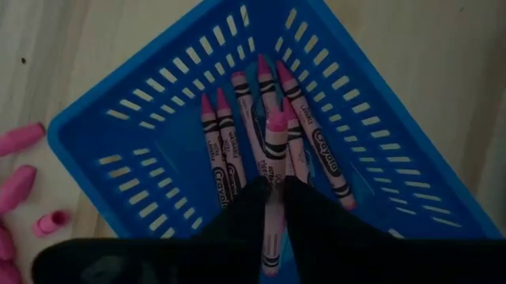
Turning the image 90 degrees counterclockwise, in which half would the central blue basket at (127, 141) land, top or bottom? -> Bottom.
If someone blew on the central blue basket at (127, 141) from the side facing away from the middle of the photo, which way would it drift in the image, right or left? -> Right.
